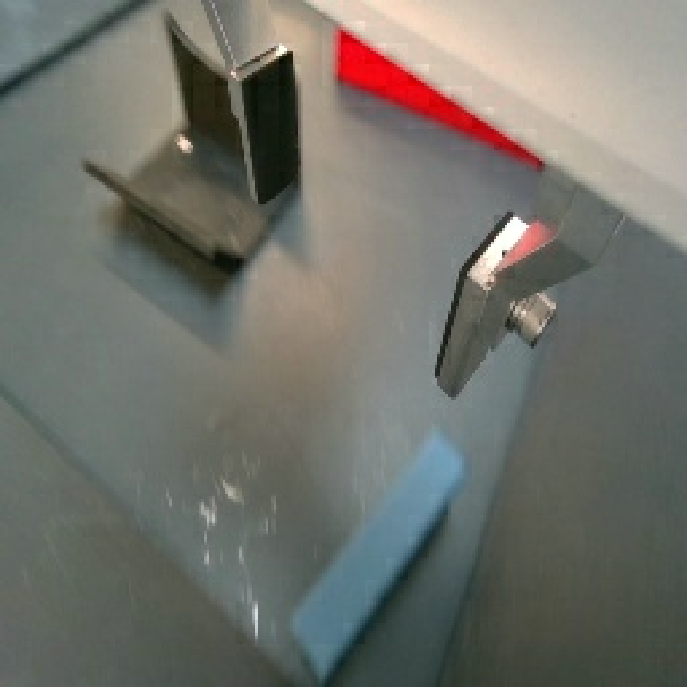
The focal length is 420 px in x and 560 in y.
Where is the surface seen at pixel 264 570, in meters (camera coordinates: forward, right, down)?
(0.222, -0.038, 0.091)

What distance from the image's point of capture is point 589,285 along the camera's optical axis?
0.287 meters

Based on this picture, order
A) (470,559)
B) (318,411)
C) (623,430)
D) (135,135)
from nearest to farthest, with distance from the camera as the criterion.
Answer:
(623,430)
(470,559)
(318,411)
(135,135)

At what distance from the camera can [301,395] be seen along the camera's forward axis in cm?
26.7

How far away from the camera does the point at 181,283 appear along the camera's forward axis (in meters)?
0.302

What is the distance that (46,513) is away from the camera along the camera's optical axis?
0.200 m

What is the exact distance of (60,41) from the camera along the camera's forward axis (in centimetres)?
41.5

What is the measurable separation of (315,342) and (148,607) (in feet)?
0.494

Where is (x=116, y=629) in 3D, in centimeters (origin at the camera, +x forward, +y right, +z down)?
(17.4, -9.2, 9.0)

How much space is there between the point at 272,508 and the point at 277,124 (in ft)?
0.504

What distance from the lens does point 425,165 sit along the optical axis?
0.370m

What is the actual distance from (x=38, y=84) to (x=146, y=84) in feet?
0.330

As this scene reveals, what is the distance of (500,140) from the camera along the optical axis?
14.90 inches

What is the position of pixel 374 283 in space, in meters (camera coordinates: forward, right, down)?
(0.309, 0.029, -0.033)

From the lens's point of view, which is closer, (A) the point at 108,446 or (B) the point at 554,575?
(B) the point at 554,575

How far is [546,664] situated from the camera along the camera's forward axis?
17.0 centimetres

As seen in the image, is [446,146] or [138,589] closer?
[138,589]

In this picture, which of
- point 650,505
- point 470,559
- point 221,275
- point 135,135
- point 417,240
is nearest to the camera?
point 650,505

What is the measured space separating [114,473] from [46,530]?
4.8cm

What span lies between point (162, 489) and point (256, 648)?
0.087 meters

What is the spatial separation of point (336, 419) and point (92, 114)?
322mm

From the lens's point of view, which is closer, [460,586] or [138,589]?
[138,589]

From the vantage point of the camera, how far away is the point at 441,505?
203mm
